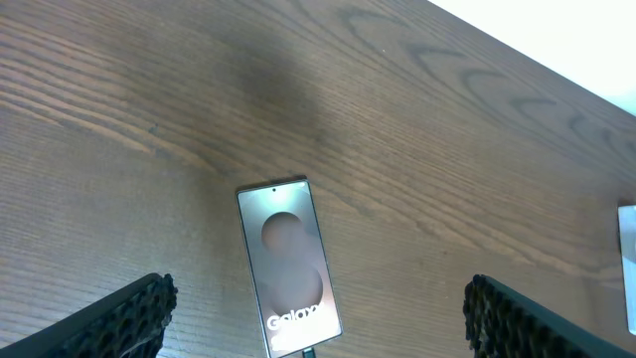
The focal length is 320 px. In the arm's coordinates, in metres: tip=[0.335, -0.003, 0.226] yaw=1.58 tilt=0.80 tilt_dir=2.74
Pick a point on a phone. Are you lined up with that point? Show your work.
Phone: at (301, 323)
Spot straight below the gripper: (225, 273)
Offset right in the picture ≈ 0.075 m
Offset up in the picture ≈ -0.048 m
Picture right, in the arm's axes = (cos(yaw), sin(yaw)) = (cos(1.58), sin(1.58)) = (-0.009, 1.000)
Picture up, in the arm's axes = (-sin(yaw), cos(yaw)) = (-1.000, -0.009)
Move = offset right × picture right + offset up × picture up = 0.075 × (-0.009, 1.000) + (-0.048) × (-1.000, -0.009) = (0.047, 0.075) m
New position = tip + move = (0.335, -0.003) + (0.047, 0.075) = (0.382, 0.072) m
Length of the move = √(0.047² + 0.075²) = 0.089 m
Lined up (within 0.02 m)? 0.089 ≥ 0.02, so no
